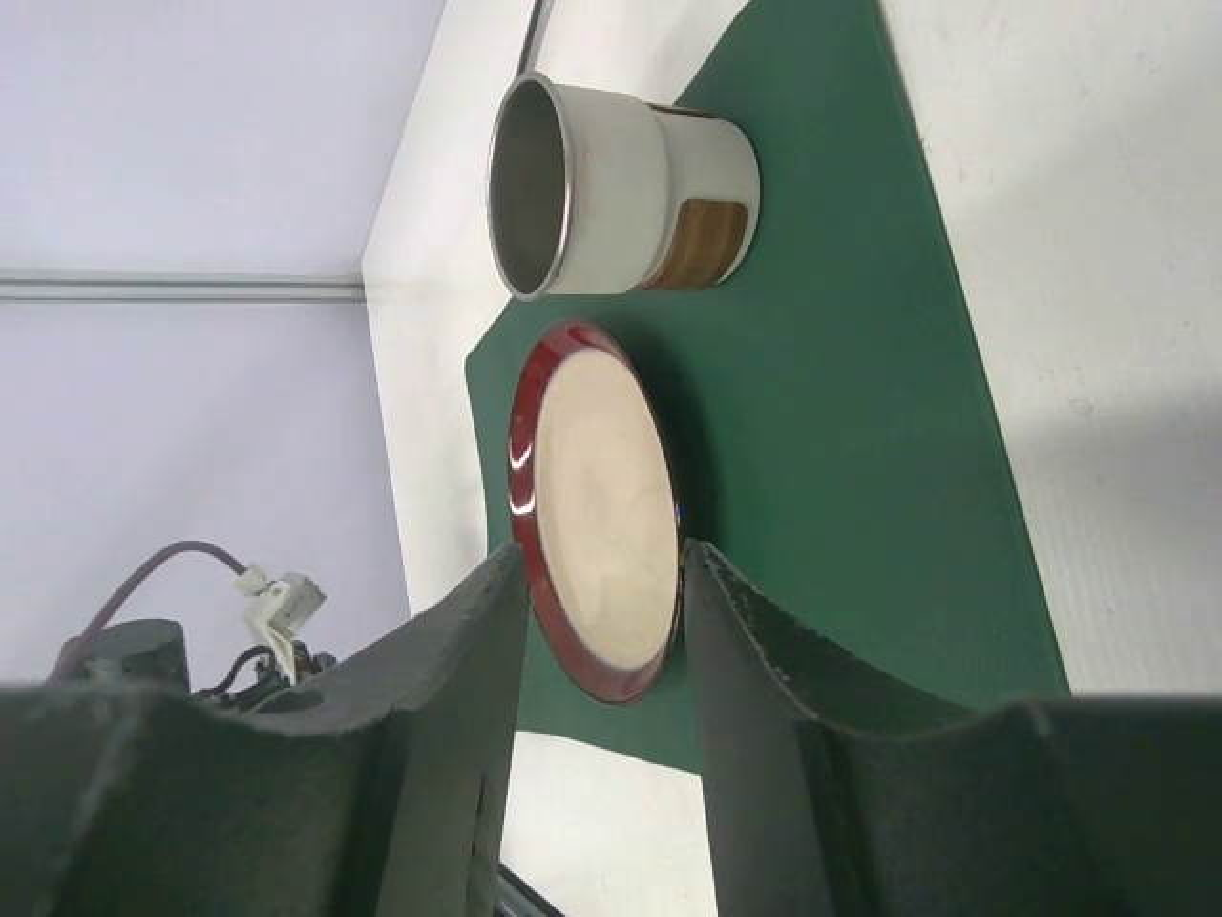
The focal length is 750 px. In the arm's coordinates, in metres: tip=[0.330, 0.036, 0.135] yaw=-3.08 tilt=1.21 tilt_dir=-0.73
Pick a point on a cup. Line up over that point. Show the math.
Cup: at (621, 191)
Spot straight below the gripper: (997, 499)
Error right in the image: about -0.095 m
Error up in the image: about 0.092 m
Image right, in the arm's axes = (cos(yaw), sin(yaw)) = (cos(-3.08), sin(-3.08)) = (-0.998, -0.062)
Image up, in the arm's axes = (-sin(yaw), cos(yaw)) = (0.062, -0.998)
Move = error right * image right + error up * image up = -0.095 * (-0.998, -0.062) + 0.092 * (0.062, -0.998) = (0.101, -0.086) m
Goal = tip + move = (0.330, 0.036) + (0.101, -0.086) = (0.431, -0.050) m
Distance to move = sqrt(0.101^2 + (-0.086)^2) = 0.133 m
Lined up before moving (within 0.02 m)? 0.133 >= 0.02, so no
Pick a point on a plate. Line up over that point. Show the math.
Plate: at (592, 482)
Spot straight below the gripper: (997, 499)
Error right in the image: about -0.230 m
Error up in the image: about -0.029 m (measured parallel to the ground, though from here the point appears above the landing spot)
Image right, in the arm's axes = (cos(yaw), sin(yaw)) = (cos(-3.08), sin(-3.08)) = (-0.998, -0.062)
Image up, in the arm's axes = (-sin(yaw), cos(yaw)) = (0.062, -0.998)
Move = error right * image right + error up * image up = -0.230 * (-0.998, -0.062) + (-0.029) * (0.062, -0.998) = (0.228, 0.043) m
Goal = tip + move = (0.330, 0.036) + (0.228, 0.043) = (0.558, 0.079) m
Distance to move = sqrt(0.228^2 + 0.043^2) = 0.232 m
Lined up before moving (within 0.02 m)? 0.232 >= 0.02, so no
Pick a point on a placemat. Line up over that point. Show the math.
Placemat: at (816, 386)
Spot straight below the gripper: (997, 499)
Error right in the image: about -0.070 m
Error up in the image: about 0.028 m
Image right, in the arm's axes = (cos(yaw), sin(yaw)) = (cos(-3.08), sin(-3.08)) = (-0.998, -0.062)
Image up, in the arm's axes = (-sin(yaw), cos(yaw)) = (0.062, -0.998)
Move = error right * image right + error up * image up = -0.070 * (-0.998, -0.062) + 0.028 * (0.062, -0.998) = (0.072, -0.024) m
Goal = tip + move = (0.330, 0.036) + (0.072, -0.024) = (0.402, 0.012) m
Distance to move = sqrt(0.072^2 + (-0.024)^2) = 0.076 m
Lined up before moving (within 0.02 m)? 0.076 >= 0.02, so no
